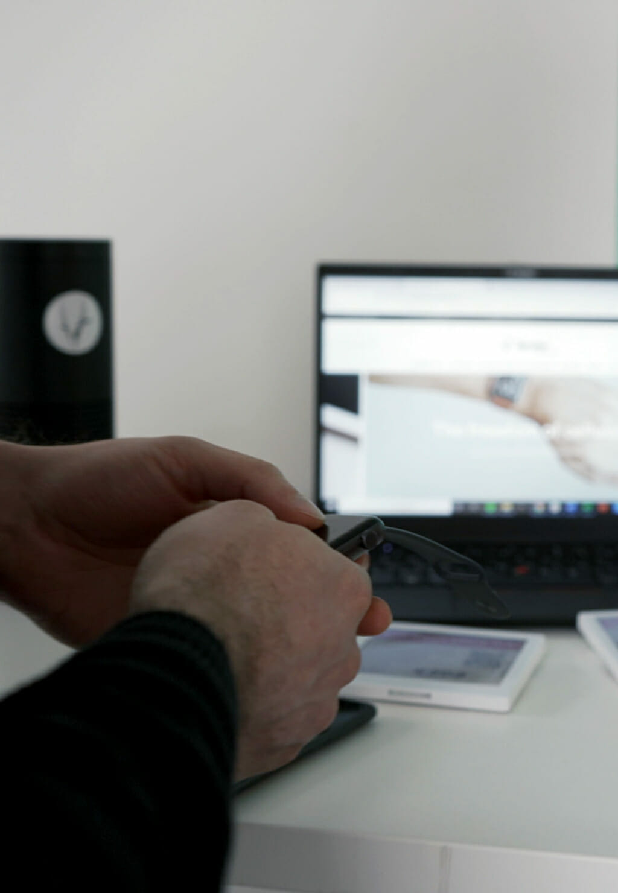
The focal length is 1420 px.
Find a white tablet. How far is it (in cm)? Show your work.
Location: (446, 665)
Edge pixels: (360, 669), (537, 664)
Span in pixels = √((537 − 360)² + (669 − 664)²) = 177 px
Actual span ≈ 11.5 cm
Distance = focal length × actual span / span in pixels = 1420 × 11.5 / 177 = 92.3 cm
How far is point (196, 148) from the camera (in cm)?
127.8
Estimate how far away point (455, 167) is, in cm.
128.3
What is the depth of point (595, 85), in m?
1.273
